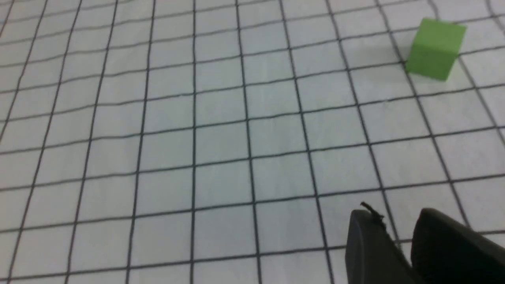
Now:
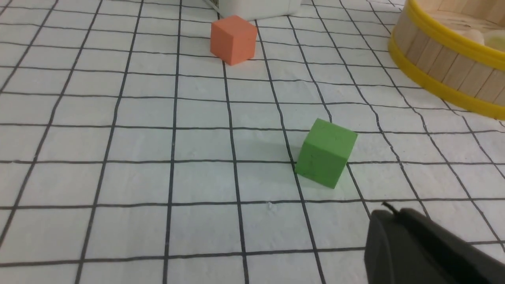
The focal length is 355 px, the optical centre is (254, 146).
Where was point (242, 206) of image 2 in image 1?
[361, 107]
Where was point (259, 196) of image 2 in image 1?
[375, 97]
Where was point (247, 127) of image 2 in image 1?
[354, 35]
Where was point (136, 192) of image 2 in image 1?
[272, 107]
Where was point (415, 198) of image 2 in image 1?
out of view
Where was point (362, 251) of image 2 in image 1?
[476, 132]
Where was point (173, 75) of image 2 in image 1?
out of view
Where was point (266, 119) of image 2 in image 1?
[370, 24]
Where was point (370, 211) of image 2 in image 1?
[484, 98]
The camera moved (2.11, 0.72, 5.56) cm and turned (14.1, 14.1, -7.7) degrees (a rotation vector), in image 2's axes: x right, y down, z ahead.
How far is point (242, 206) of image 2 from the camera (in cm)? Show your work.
Same point in image 1: (361, 107)
Lens distortion: small
Corrected for the turn = (361, 107) rotated by (-14.1, -14.1, 7.7) degrees = (269, 203)
Disparity in x = 269 - 242 = 27 px
Pixels from centre = 269 - 254 = 15 px
Depth = (focal length * move right - pixels from centre * move ahead) / disparity = (355 * 2.11 - 15 * 5.56) / 27 = (749.05 - 83.4) / 27 = 665.65 / 27 = 24.7 cm
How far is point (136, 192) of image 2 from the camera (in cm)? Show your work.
Same point in image 1: (272, 107)
Lens distortion: small
Corrected for the turn = (272, 107) rotated by (-14.1, -14.1, 7.7) degrees = (183, 192)
Disparity in x = 183 - 136 = 47 px
Pixels from centre = 183 - 254 = -71 px
Depth = (focal length * move right - pixels from centre * move ahead) / disparity = (355 * 2.11 - (-71) * 5.56) / 47 = (749.05 - (-394.76)) / 47 = 1143.81 / 47 = 24.3 cm
